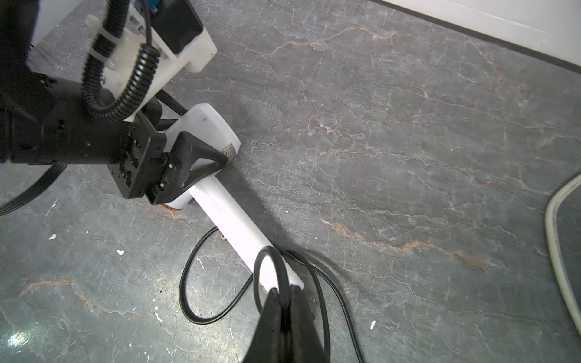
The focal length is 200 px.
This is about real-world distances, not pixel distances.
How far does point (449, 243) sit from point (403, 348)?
113mm

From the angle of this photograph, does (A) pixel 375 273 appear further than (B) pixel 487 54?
No

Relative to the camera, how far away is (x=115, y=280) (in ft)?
0.864

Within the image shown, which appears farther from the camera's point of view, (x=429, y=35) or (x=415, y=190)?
(x=429, y=35)

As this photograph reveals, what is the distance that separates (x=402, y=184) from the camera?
248 mm

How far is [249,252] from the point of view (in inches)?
8.42

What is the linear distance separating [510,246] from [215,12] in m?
0.539

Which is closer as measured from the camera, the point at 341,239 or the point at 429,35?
the point at 341,239

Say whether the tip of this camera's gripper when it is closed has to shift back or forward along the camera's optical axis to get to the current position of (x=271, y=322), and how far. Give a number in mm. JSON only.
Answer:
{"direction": "back", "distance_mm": 24}

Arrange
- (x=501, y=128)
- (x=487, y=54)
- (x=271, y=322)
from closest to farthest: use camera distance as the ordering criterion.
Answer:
(x=271, y=322), (x=501, y=128), (x=487, y=54)

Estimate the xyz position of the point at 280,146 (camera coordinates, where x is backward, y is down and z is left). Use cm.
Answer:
(-28.4, -4.4, 0.5)

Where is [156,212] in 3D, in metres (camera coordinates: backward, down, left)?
(-0.282, 0.041, 0.178)

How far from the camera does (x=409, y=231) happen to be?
0.232 metres

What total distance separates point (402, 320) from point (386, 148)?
182 millimetres

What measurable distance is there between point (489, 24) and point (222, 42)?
415 millimetres

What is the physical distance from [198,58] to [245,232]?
0.518ft

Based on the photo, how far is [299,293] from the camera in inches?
3.41

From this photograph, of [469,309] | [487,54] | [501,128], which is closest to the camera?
[469,309]

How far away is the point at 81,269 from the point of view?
0.899 ft

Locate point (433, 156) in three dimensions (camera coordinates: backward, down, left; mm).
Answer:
(-252, -28, -185)

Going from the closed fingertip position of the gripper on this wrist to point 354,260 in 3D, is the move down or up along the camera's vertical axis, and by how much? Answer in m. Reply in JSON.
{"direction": "down", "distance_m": 0.035}

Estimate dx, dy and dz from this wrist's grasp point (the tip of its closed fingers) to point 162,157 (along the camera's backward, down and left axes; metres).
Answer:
(-0.082, -0.069, 0.107)

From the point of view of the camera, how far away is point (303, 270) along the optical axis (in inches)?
9.32

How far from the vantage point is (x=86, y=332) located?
0.822 ft

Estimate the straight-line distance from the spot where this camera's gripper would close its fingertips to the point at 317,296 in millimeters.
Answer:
155

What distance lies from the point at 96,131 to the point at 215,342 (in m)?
0.227

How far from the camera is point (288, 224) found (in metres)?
0.253
